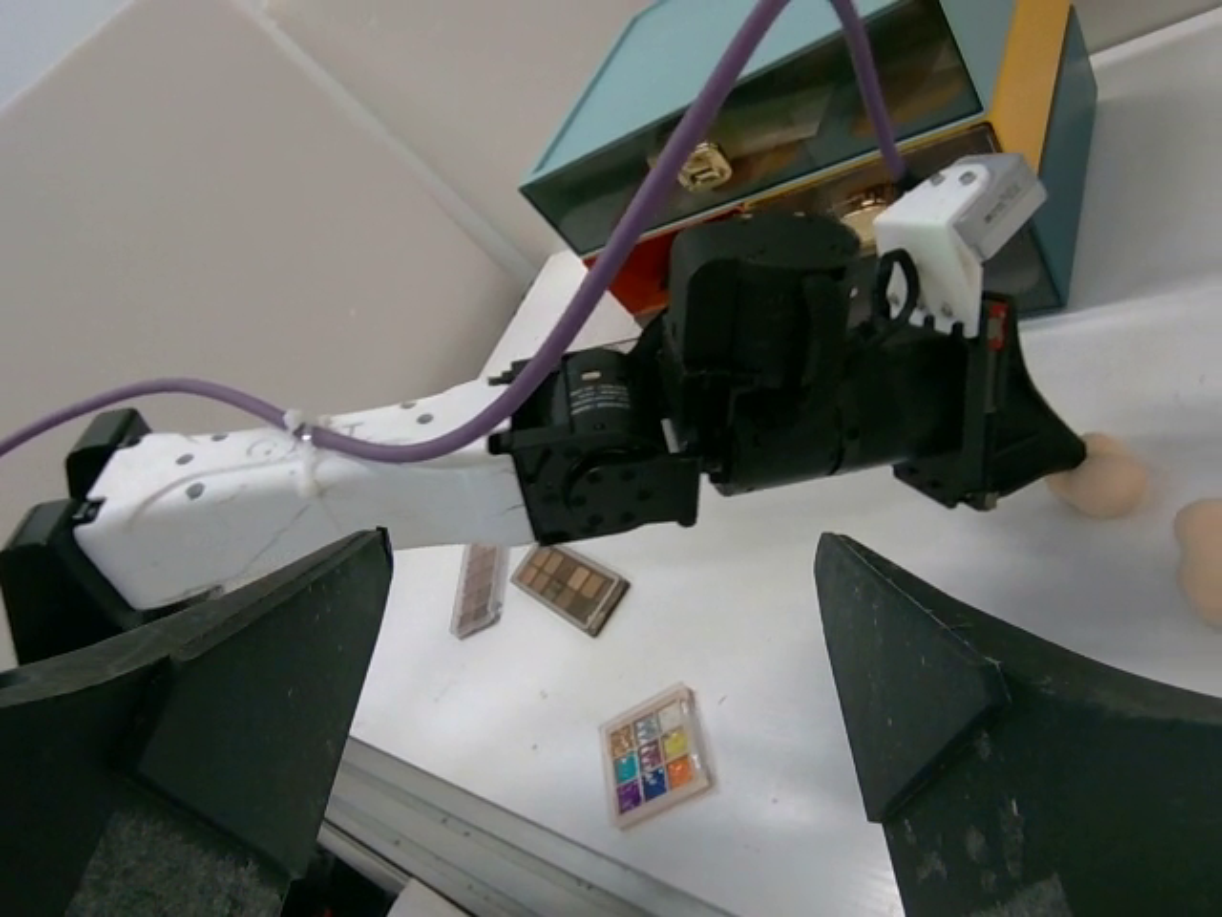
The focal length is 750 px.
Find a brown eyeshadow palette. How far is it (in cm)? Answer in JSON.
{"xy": [569, 583], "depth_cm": 62.4}
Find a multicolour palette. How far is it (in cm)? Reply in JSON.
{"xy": [655, 755], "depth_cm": 47.5}
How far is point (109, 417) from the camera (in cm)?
34.0
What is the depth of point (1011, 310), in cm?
32.0
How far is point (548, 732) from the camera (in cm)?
54.8
